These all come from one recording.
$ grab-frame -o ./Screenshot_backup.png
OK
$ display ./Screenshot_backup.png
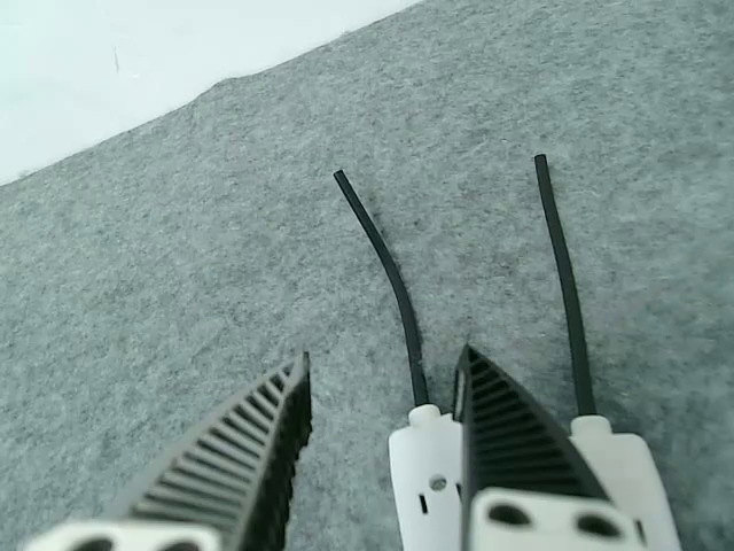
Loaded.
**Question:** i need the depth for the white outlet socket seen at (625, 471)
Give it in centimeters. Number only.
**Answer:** 14.7

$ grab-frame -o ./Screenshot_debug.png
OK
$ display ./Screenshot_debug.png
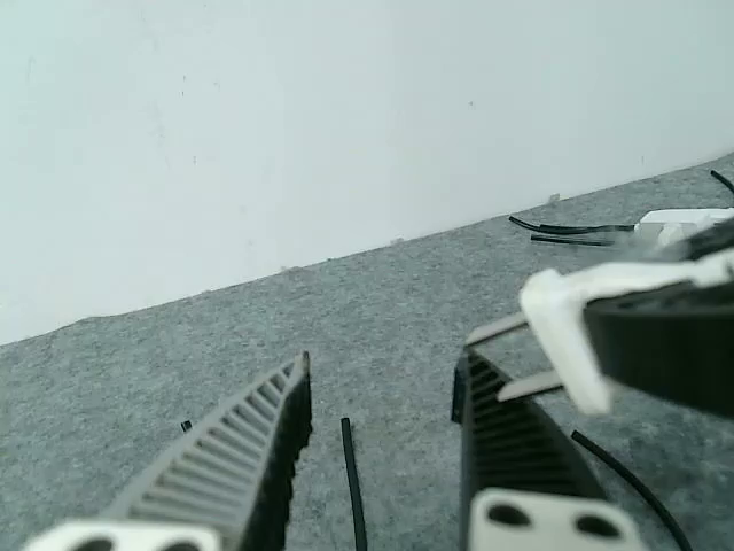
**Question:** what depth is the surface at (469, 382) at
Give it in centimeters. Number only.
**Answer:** 11.7

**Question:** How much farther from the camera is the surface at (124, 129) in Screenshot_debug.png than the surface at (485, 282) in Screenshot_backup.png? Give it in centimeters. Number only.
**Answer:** 19.1

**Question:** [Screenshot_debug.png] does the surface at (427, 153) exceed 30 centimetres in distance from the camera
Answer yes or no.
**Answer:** Yes.

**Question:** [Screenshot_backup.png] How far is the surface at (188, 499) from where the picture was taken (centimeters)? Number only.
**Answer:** 8.0

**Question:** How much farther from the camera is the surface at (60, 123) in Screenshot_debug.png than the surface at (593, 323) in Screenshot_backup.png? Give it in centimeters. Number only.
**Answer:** 20.2

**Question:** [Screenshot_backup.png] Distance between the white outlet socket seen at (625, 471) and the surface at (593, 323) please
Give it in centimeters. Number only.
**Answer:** 6.3

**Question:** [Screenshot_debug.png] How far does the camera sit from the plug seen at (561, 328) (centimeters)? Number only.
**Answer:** 8.2

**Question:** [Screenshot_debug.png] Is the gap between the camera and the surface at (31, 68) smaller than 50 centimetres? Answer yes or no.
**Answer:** Yes.

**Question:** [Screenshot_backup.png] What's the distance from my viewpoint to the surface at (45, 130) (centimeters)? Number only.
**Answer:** 42.1

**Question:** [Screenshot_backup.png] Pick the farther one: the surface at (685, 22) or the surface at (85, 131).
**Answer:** surface at (85, 131)

